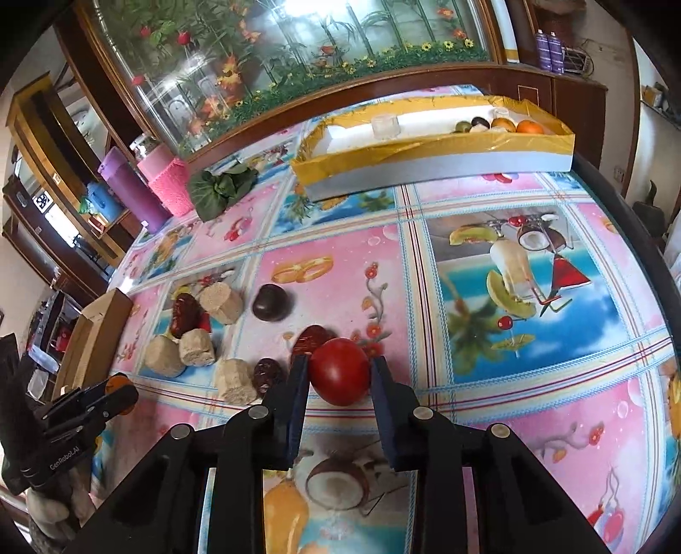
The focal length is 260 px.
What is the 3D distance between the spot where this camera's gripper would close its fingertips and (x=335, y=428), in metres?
0.035

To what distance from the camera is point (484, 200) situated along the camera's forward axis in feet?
0.597

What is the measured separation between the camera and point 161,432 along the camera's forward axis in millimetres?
159

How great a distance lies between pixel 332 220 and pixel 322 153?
0.145m

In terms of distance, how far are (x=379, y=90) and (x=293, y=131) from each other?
76.3 centimetres

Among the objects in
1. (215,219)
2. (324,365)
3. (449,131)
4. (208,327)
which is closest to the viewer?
(324,365)

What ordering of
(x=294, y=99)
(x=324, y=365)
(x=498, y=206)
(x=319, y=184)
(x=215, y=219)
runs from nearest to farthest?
(x=324, y=365) < (x=498, y=206) < (x=319, y=184) < (x=215, y=219) < (x=294, y=99)

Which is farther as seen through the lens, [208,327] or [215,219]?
[215,219]

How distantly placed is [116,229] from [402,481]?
95.85 inches

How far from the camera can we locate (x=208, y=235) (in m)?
0.318

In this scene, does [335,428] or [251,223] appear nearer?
[335,428]

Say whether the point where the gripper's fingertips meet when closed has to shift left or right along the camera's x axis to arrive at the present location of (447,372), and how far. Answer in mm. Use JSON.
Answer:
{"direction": "right", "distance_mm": 56}

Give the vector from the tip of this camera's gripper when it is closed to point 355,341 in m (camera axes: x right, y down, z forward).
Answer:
(0.010, -0.008, 0.025)

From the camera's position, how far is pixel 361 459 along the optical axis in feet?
0.367

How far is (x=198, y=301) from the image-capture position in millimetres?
236

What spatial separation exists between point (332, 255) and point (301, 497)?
0.170 m

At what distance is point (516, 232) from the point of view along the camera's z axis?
15.4cm

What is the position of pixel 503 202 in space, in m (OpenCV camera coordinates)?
(0.137, -0.076, 0.174)

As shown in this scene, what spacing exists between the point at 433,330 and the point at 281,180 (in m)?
0.295

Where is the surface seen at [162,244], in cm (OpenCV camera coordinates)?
(-31.7, -9.0, 39.3)

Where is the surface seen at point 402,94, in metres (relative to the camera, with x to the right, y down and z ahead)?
(0.119, -0.359, 0.360)

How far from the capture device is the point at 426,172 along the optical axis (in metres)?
0.211

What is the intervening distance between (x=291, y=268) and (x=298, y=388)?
0.437ft

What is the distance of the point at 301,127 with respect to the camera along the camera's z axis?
0.419 meters

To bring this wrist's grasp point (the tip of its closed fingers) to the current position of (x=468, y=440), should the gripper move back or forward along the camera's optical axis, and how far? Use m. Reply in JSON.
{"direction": "back", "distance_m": 0.064}

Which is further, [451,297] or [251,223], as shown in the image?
[251,223]

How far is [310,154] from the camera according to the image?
0.913ft
